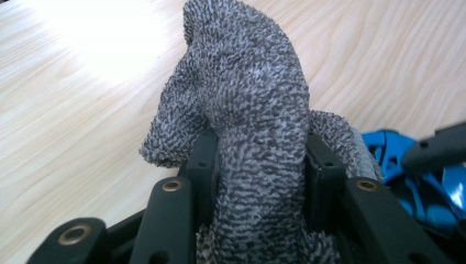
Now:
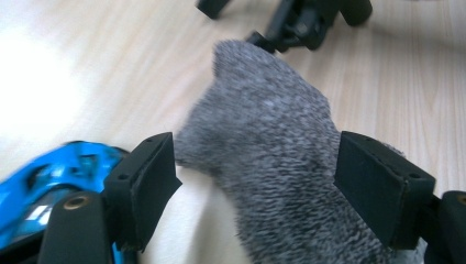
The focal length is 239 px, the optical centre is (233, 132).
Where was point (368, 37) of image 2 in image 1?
out of view
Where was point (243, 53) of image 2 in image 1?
moved
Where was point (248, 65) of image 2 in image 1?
moved
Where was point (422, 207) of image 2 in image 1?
on the gripper
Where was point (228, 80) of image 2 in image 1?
moved
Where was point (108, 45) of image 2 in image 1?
[375, 38]
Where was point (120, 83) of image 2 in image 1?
[395, 81]
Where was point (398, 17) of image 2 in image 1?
out of view
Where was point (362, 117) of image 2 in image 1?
out of view
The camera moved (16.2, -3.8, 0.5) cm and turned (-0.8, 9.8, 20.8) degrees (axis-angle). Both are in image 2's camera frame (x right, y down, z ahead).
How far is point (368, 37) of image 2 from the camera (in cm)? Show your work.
In image 1: out of view, so can't triangulate
Estimated depth ≈ 22.4 cm
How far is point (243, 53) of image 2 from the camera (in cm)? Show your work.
In image 1: it moved, so can't triangulate
Estimated depth ≈ 13.5 cm
